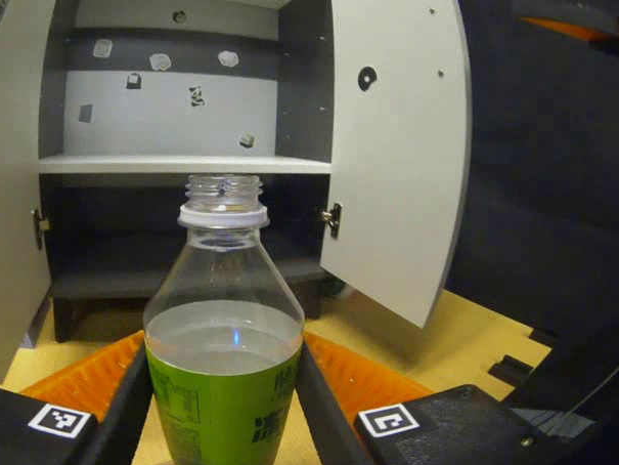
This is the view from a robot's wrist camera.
Pick the nearer of the bottle at (224, 352) and the cabinet at (185, 76). Format: JSON
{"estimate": "bottle"}
How much distance separates the camera from the surface at (339, 386)? Use inches. Roughly is fine. Format: JSON
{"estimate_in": 4}
How far from the camera would you say the surface at (441, 136) is? Use inches. Roughly is fine. Format: JSON
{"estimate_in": 14}
What's the distance to the surface at (247, 411) from the camera position? Use inches. Roughly is fine. Format: JSON
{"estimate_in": 4}
Say whether the surface at (105, 69) sits closer to the lens than the surface at (12, 182) does. Format: JSON
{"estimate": false}
Would you say the surface at (210, 328) or the surface at (343, 91) is farther from the camera? Format: JSON
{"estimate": "surface at (343, 91)"}
